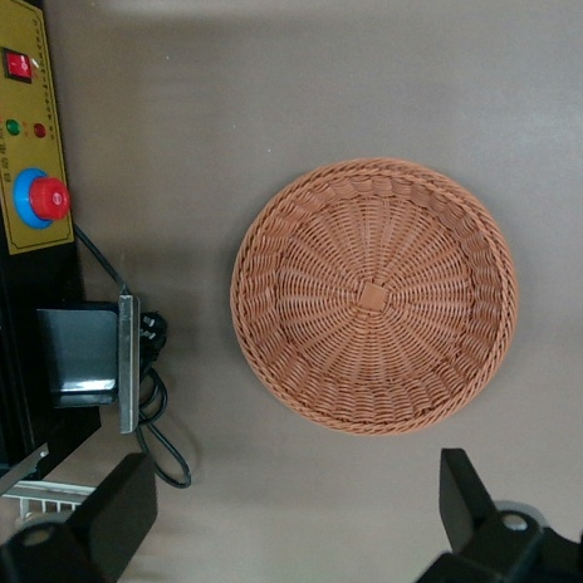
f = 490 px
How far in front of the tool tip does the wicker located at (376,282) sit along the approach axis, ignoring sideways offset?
around 37.5 cm
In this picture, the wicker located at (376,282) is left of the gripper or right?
right
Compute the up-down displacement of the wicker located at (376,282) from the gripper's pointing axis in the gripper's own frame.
up 0.4 cm
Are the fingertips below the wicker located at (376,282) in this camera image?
yes
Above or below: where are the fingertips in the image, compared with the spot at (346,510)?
above
